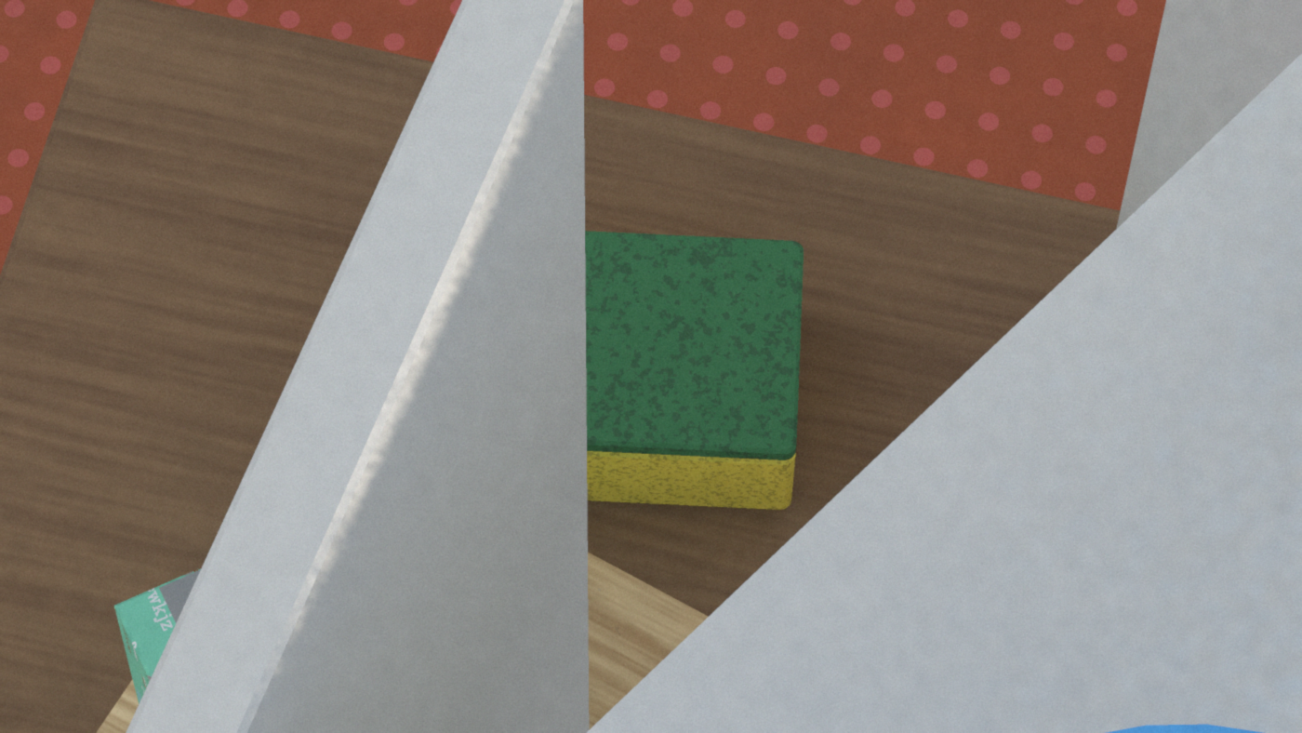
**Work out whether the spot at [343, 225] or the spot at [1150, 59] is the more distant one.**
spot at [1150, 59]

**How far does the camera sit from the spot at [591, 257]? Answer in metres.**
1.23

**From where this photo was taken, how far away is the spot at [709, 501]? Answer in metres.**
1.23

**Which has the larger distance to the camera, the spot at [973, 467] or the spot at [737, 293]?**
spot at [737, 293]

**How far is the spot at [777, 479] from where the picture was taken? Answer in metres.**
1.22

